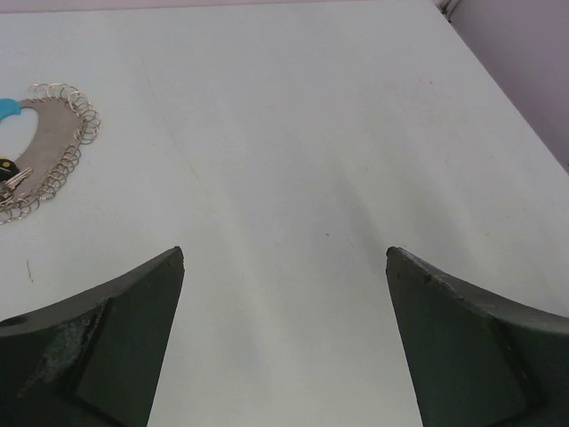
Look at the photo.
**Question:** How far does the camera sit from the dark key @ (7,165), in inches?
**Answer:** 15.1

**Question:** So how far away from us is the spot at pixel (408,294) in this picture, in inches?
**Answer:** 4.9

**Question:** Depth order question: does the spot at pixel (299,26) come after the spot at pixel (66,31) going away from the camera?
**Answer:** Yes

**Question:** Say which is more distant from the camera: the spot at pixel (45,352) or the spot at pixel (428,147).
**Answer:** spot at pixel (428,147)

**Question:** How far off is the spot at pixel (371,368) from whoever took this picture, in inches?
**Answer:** 15.7

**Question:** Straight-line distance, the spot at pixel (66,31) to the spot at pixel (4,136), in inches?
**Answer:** 7.7

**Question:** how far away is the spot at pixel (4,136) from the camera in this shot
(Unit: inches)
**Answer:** 16.0

